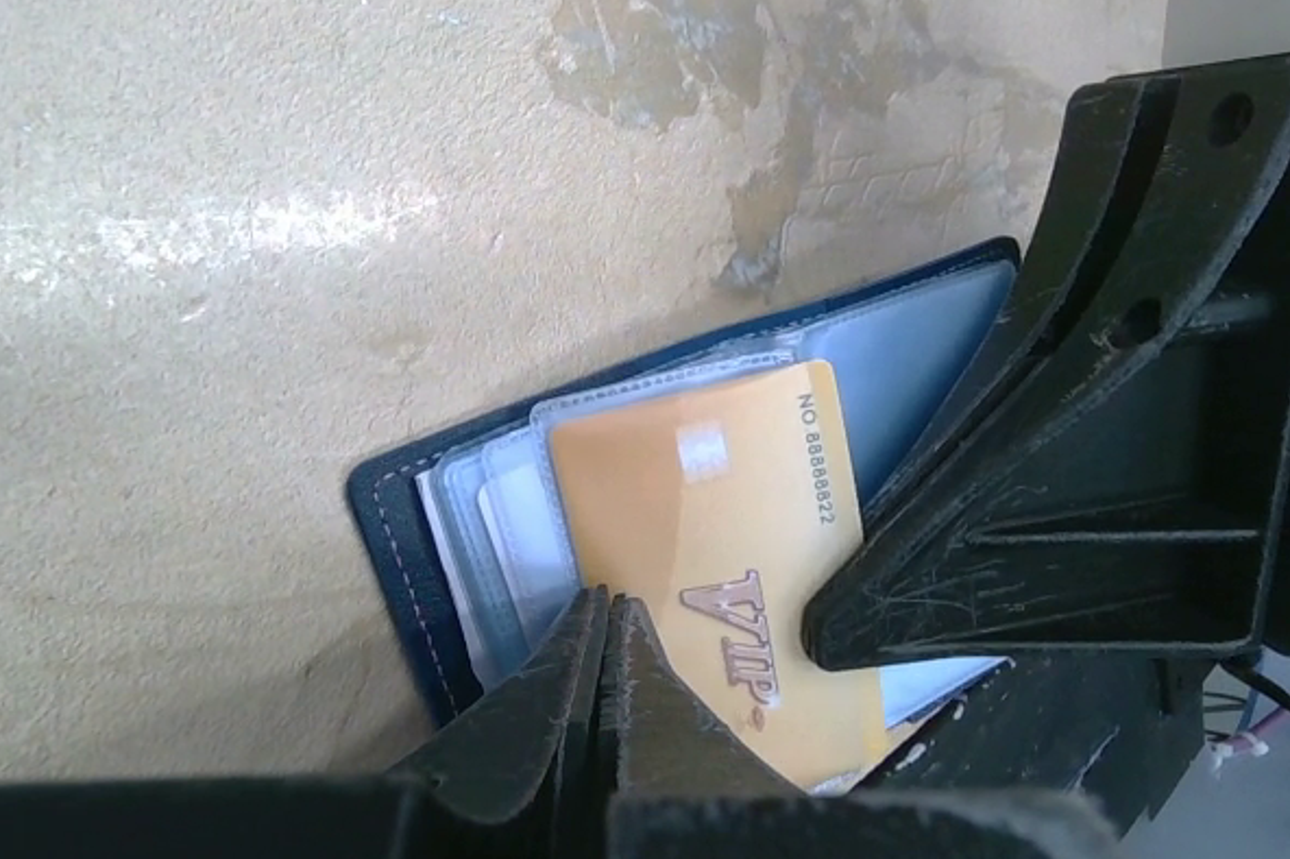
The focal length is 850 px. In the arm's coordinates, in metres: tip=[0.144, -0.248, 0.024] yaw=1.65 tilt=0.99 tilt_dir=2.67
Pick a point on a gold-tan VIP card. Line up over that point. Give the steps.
Gold-tan VIP card: at (711, 500)
Spot straight below the gripper: (562, 600)
Error right in the image ≈ 0.020 m
Error up in the image ≈ 0.020 m
Image right, in the arm's axes = (cos(yaw), sin(yaw)) = (cos(1.65), sin(1.65)) = (-0.079, 0.997)
Image up, in the arm's axes = (-sin(yaw), cos(yaw)) = (-0.997, -0.079)
Move = error right × image right + error up × image up = 0.020 × (-0.079, 0.997) + 0.020 × (-0.997, -0.079) = (-0.022, 0.018) m
Goal = tip + move = (0.144, -0.248) + (-0.022, 0.018) = (0.122, -0.230) m
Distance to move = √((-0.022)² + 0.018²) = 0.028 m
Lined up to begin with (within 0.02 m)? 0.028 ≥ 0.02, so no
